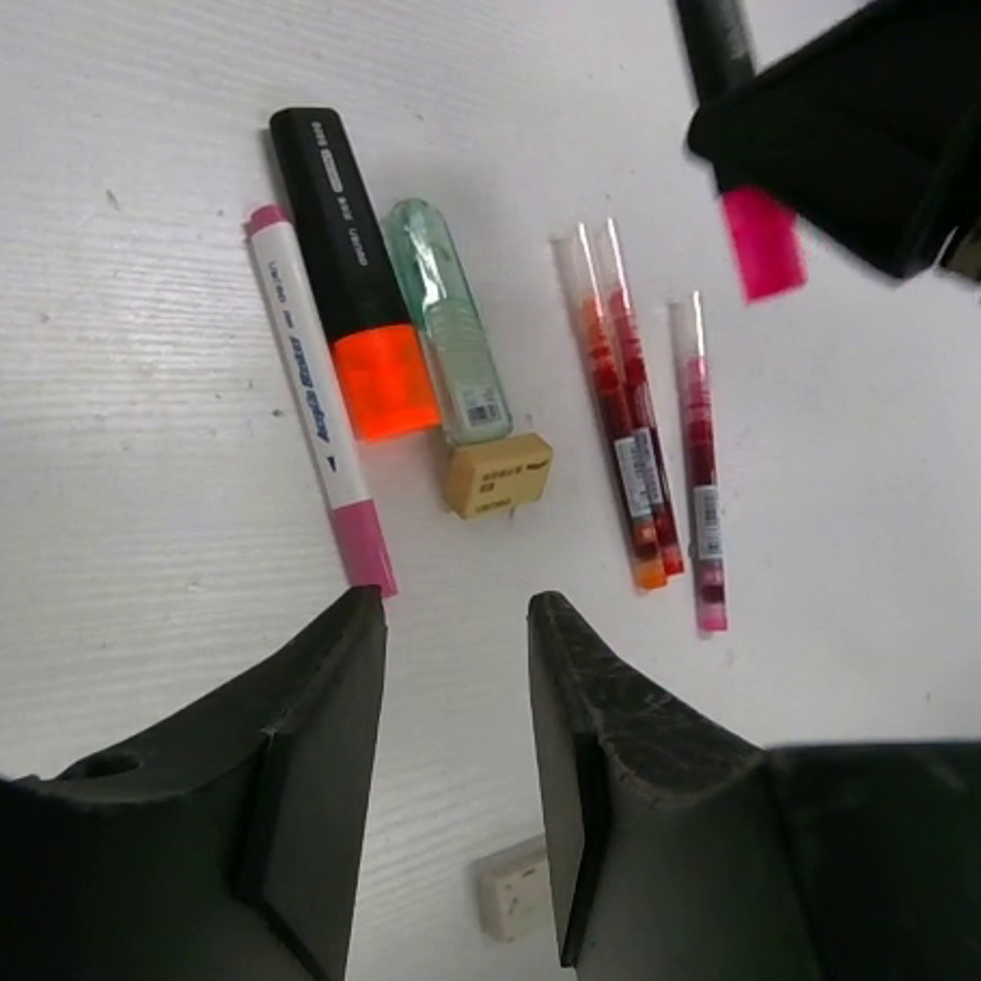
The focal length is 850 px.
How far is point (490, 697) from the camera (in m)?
0.278
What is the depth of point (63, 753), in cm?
20.7
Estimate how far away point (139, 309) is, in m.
0.231
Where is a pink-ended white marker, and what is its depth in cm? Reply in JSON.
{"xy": [272, 238], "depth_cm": 24.7}
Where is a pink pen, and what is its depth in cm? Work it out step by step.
Pixel: (688, 328)
Opposite edges: (686, 305), (714, 632)
Size in pixels = √((714 - 686)² + (632 - 305)²) = 328 px
Physical size ≈ 13.7 cm
Depth = focal length × physical size / size in pixels = 850 × 13.7 / 328 = 35.5 cm
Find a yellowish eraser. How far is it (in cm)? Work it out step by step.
Pixel: (496, 475)
Opposite edges: (445, 487), (549, 466)
Size in pixels = √((549 - 445)² + (487 - 466)²) = 106 px
Physical size ≈ 3.5 cm
Depth = focal length × physical size / size in pixels = 850 × 3.5 / 106 = 28.1 cm
